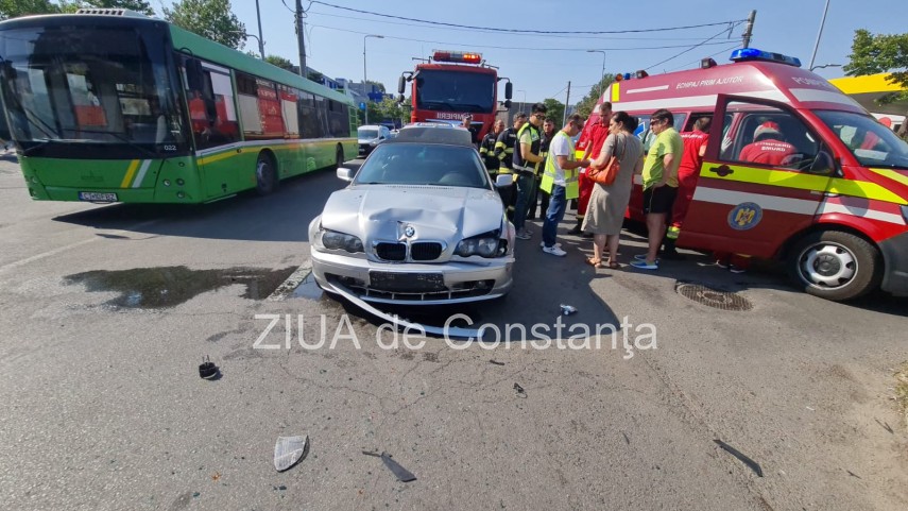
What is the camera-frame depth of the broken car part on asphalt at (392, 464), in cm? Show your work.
Opposite edges: (362, 450), (416, 479)
Physical size across the line of sight ≈ 31.3 cm
Apparent size = √((416 − 362)² + (479 − 450)²) = 61 px
Focal length ≈ 400 px
Distance from the camera = focal length × physical size ÷ apparent size = 400 × 31.3 ÷ 61 = 205.2 cm
